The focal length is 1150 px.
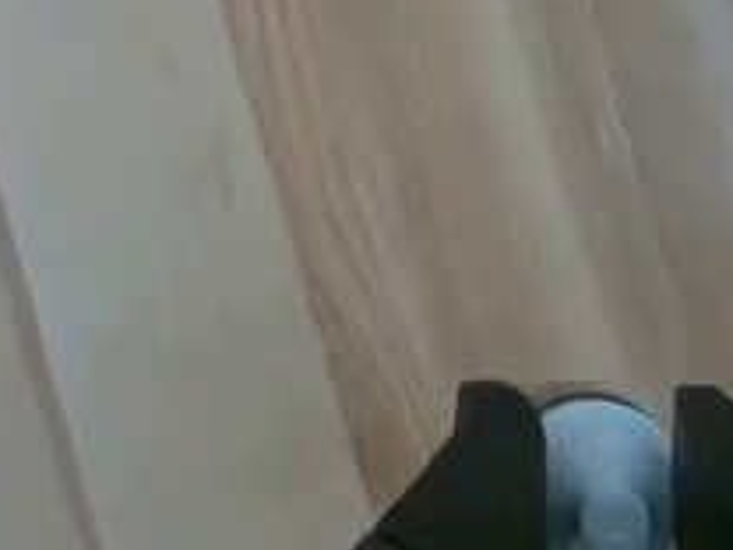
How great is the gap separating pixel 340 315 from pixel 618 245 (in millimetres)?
44

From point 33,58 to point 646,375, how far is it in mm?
110

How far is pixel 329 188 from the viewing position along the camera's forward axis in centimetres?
18.0

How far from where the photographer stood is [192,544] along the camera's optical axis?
18.5 centimetres

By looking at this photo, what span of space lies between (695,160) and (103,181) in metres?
0.093

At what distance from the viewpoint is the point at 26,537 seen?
0.190 m

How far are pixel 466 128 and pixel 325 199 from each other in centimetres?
2.5

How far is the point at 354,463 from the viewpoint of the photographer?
0.590 ft

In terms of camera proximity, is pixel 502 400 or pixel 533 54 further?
pixel 533 54

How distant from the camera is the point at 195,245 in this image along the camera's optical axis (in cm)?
18.5

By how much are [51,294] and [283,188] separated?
0.041 meters

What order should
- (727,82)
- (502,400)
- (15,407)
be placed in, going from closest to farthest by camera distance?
(502,400) < (727,82) < (15,407)

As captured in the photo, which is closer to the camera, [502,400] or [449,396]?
[502,400]

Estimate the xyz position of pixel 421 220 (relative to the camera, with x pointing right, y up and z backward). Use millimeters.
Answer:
(9, 9, -177)

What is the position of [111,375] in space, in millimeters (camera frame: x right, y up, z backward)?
(-40, -16, -188)

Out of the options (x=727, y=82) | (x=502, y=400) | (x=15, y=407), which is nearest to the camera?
(x=502, y=400)

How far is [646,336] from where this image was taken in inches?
6.72

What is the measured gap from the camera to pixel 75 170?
189 millimetres

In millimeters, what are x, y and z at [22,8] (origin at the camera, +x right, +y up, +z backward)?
(-55, 43, -190)

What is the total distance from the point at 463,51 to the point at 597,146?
25 millimetres

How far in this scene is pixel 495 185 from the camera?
0.574 ft

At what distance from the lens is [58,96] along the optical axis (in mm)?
189
